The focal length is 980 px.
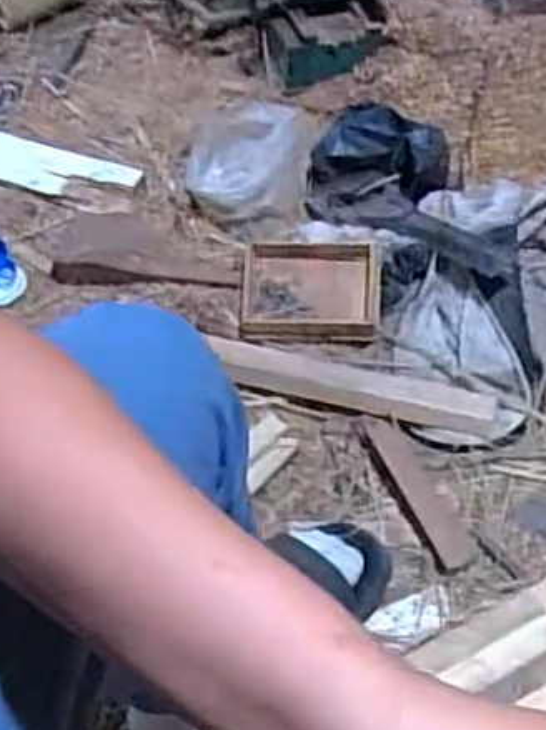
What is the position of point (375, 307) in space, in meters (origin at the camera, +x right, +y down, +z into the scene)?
(0.119, -0.065, 1.115)

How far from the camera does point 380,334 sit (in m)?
1.11

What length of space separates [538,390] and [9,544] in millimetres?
795

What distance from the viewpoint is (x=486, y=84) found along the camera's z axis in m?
1.31

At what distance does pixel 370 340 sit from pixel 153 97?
525mm

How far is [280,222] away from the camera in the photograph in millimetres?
1224

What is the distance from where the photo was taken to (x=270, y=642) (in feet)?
1.02

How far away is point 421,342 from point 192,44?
61.0 centimetres

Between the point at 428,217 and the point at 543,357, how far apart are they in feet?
0.71

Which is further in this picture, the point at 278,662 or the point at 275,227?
the point at 275,227

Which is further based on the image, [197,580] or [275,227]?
[275,227]

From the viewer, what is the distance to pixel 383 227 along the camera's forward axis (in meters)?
1.16

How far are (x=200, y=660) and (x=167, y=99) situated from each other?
46.16 inches

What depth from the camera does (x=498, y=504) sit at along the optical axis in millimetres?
1020

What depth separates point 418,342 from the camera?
1.10 m

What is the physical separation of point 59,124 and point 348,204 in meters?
0.46

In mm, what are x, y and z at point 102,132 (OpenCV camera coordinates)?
(-229, -316, 1371)

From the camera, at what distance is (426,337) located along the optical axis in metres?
1.10

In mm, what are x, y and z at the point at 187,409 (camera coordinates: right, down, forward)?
(-42, 23, 502)

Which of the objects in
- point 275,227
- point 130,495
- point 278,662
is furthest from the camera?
point 275,227

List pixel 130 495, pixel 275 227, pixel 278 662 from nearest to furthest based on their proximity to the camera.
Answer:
pixel 278 662
pixel 130 495
pixel 275 227

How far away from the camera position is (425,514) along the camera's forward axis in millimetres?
1032
